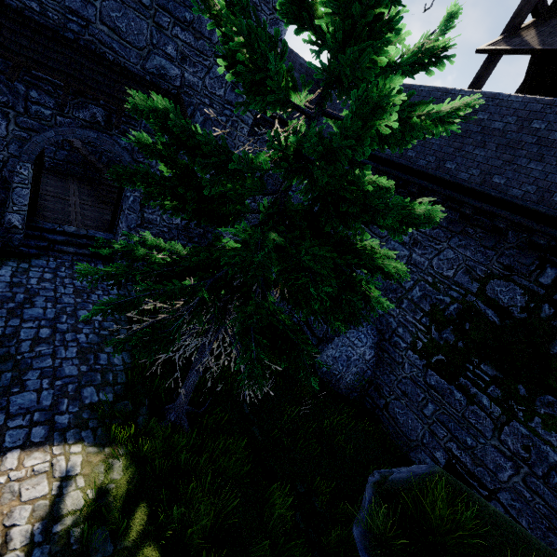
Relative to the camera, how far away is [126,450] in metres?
5.51

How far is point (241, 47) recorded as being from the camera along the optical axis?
3.30m

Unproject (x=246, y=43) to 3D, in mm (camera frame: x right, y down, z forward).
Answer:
(-340, -2481, 3183)

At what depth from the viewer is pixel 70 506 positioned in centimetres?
455

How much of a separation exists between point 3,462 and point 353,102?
702 cm

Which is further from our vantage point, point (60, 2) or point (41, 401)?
point (60, 2)

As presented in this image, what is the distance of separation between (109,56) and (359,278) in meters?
9.82

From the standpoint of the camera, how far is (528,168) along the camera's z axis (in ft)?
26.3

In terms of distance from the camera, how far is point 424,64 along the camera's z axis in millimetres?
3946

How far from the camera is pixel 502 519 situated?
5.55m

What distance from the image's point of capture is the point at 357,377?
10931mm

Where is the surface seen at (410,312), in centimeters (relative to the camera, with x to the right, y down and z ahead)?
(453, 118, 1034)

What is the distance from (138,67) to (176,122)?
308 inches

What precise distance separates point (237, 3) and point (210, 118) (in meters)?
8.43

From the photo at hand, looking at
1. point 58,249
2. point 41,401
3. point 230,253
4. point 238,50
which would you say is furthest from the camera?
point 58,249

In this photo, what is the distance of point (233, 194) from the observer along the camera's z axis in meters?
4.29

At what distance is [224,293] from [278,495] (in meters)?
4.99

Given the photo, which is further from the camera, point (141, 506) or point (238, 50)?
point (141, 506)

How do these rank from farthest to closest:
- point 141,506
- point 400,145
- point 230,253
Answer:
point 141,506 > point 400,145 > point 230,253

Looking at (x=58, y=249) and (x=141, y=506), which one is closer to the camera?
(x=141, y=506)

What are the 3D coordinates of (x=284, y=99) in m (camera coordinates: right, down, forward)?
(0.08, -2.31, 3.89)

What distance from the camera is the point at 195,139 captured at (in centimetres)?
365

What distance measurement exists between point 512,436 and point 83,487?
389 inches
